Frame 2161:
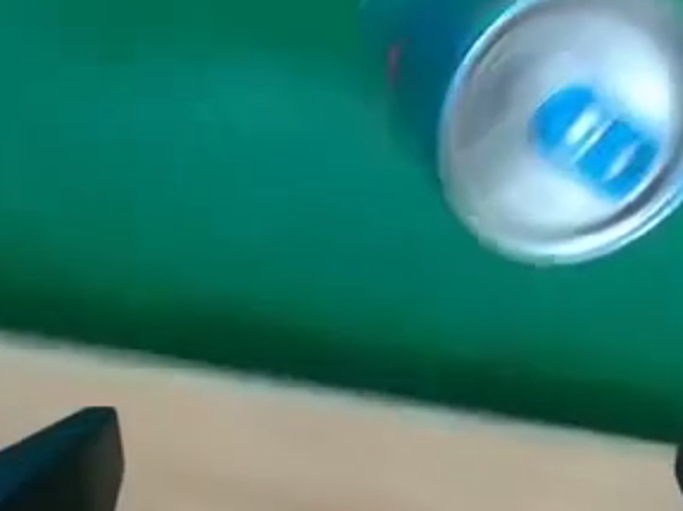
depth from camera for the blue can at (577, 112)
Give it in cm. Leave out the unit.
14.6

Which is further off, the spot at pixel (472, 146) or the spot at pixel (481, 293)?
spot at pixel (481, 293)

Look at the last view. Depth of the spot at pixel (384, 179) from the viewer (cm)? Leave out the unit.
28.7

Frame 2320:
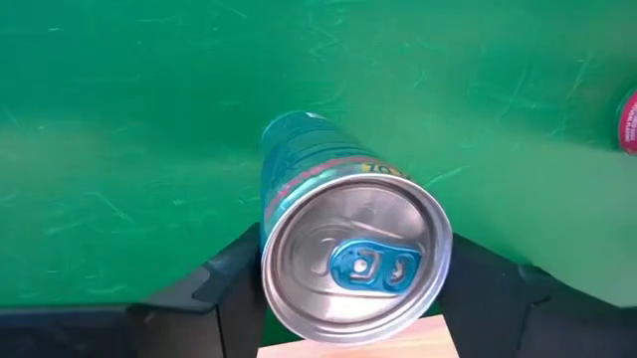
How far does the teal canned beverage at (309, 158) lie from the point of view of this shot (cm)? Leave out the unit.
9.3

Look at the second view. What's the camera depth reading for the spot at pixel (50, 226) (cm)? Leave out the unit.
19.1

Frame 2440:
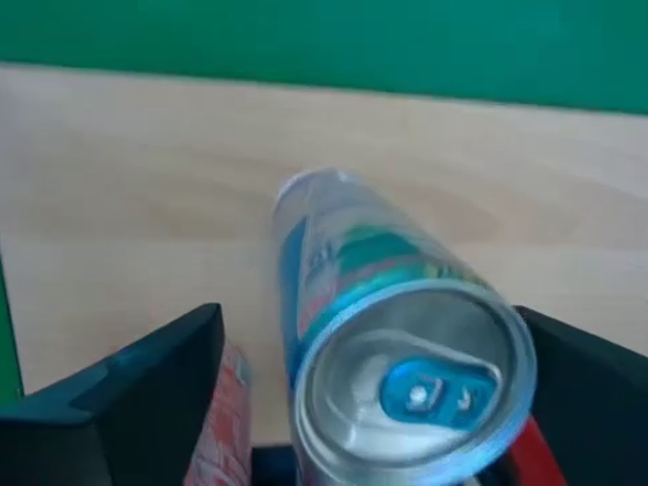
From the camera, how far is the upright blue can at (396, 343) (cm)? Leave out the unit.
8.4

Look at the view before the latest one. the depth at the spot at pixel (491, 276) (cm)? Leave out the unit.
7.0

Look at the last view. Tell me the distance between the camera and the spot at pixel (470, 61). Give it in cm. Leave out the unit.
20.7

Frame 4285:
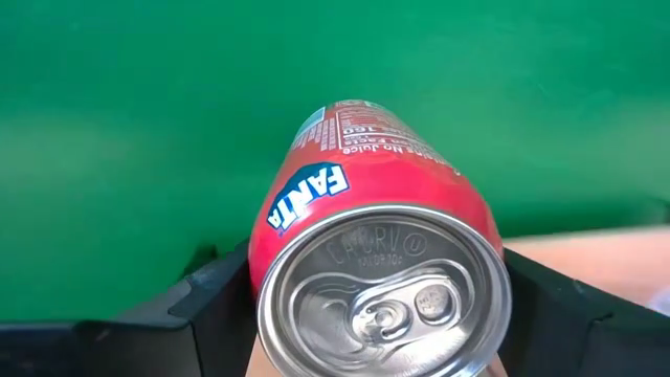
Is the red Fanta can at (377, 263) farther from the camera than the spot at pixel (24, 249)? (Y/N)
N.

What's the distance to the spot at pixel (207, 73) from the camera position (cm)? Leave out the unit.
21.6

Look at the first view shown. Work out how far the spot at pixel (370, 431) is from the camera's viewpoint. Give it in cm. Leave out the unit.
27.3

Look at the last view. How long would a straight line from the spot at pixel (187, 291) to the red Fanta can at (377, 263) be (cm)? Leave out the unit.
4.0

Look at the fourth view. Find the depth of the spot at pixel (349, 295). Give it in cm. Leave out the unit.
7.8

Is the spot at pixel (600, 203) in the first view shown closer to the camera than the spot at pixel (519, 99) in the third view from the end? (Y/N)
Y.

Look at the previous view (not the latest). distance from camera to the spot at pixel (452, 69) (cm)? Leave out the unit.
20.7

